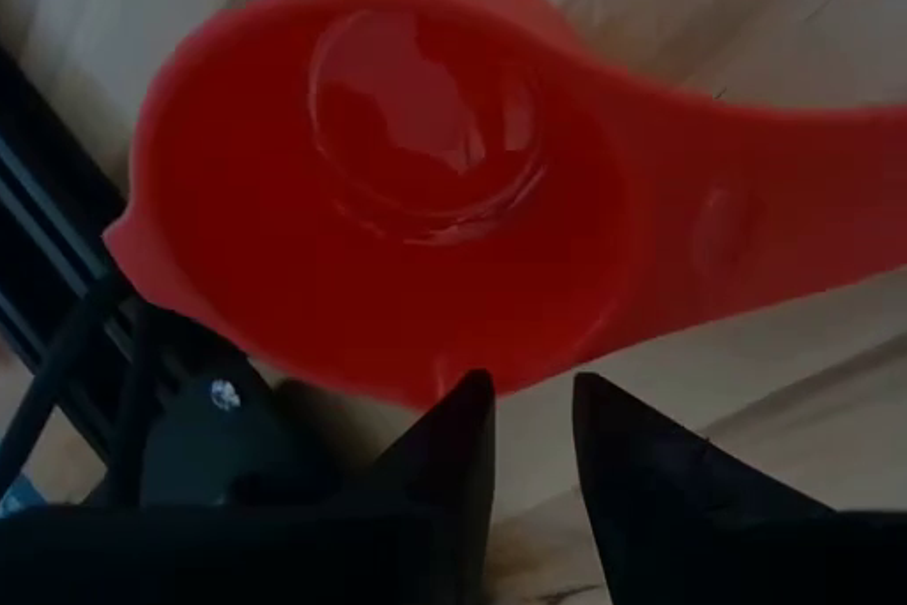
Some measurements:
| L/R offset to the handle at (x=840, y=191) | 0.05 meters right |
